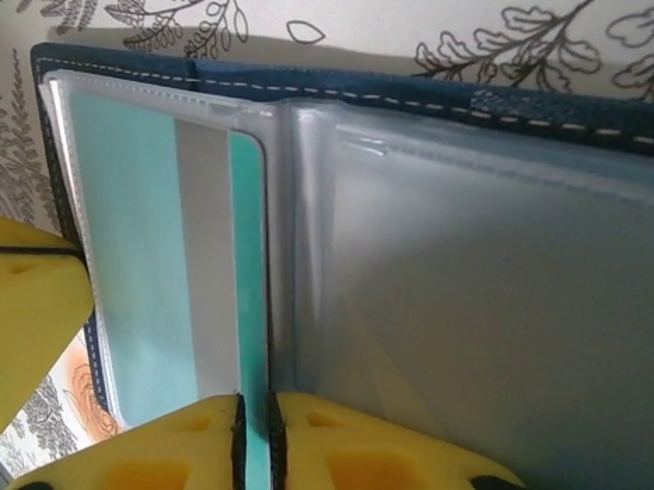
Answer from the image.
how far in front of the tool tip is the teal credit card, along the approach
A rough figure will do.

approx. 20 mm

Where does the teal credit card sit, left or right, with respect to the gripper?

left

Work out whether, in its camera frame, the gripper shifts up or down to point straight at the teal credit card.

up

